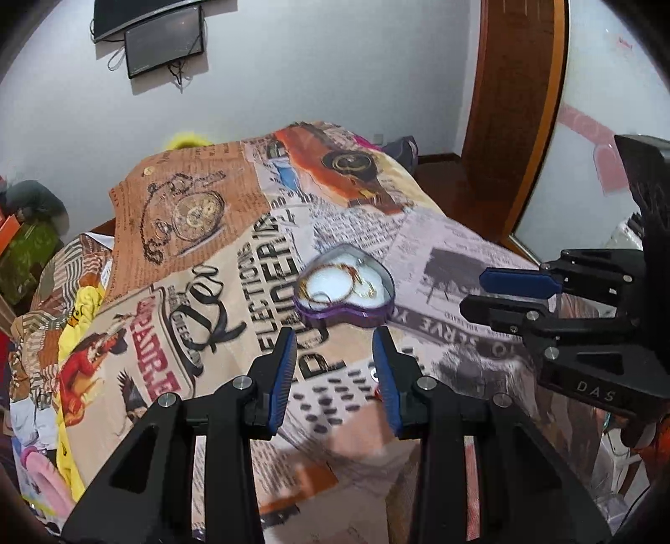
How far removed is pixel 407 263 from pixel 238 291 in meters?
0.203

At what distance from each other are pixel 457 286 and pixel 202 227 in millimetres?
477

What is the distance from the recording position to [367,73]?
120.4 centimetres

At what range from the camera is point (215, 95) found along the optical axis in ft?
3.187

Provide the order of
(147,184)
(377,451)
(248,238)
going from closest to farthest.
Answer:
1. (377,451)
2. (248,238)
3. (147,184)

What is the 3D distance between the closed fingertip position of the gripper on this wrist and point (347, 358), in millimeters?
109

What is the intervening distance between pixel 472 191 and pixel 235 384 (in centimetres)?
201.1

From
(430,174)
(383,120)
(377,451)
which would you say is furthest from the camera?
(430,174)

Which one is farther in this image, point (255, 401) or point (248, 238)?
point (248, 238)

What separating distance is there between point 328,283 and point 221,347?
0.128 m

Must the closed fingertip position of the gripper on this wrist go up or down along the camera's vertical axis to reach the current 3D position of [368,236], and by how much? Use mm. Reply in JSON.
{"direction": "up", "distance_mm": 80}

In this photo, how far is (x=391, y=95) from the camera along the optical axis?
4.505 feet

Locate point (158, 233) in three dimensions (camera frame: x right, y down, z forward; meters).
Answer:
(-0.372, -0.076, 0.443)

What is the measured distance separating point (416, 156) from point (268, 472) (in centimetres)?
168.2

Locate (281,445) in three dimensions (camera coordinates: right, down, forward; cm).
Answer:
(-4.1, 13.2, 15.9)

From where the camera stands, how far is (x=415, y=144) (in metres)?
1.455

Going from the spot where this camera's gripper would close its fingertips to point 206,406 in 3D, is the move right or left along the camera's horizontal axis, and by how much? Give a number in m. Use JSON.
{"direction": "left", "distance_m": 0.041}

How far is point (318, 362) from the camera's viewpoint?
225 millimetres

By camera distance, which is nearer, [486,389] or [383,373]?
[383,373]

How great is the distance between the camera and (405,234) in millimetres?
347

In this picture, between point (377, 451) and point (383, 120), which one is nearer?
point (377, 451)

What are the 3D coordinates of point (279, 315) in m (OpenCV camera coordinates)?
(-0.058, 0.047, 0.261)

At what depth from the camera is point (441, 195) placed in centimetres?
160.5

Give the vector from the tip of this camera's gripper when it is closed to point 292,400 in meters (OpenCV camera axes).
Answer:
(-0.036, 0.073, 0.061)

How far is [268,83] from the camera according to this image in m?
1.056

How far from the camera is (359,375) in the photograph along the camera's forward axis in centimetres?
21.4

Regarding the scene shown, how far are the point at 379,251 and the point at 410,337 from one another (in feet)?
0.427
